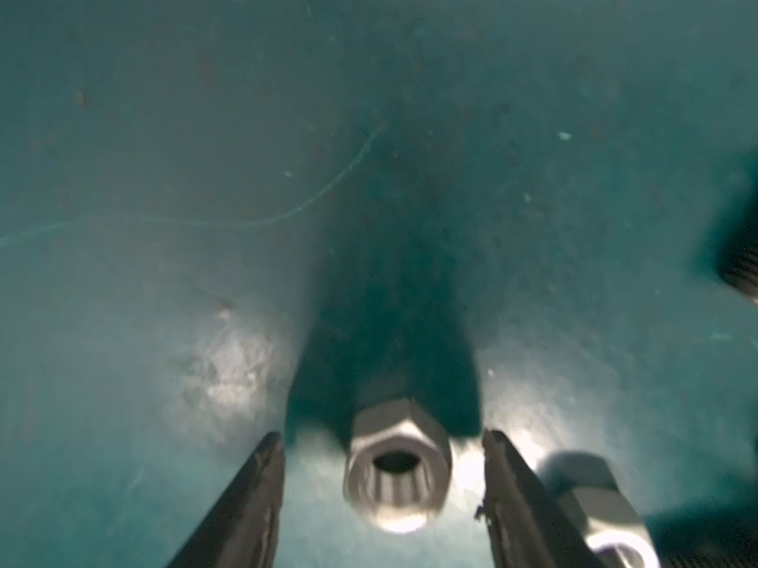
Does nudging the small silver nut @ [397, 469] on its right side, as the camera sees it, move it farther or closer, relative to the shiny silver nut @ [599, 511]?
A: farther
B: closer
A: farther
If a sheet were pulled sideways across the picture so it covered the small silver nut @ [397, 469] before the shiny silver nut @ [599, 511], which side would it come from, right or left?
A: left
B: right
A: left
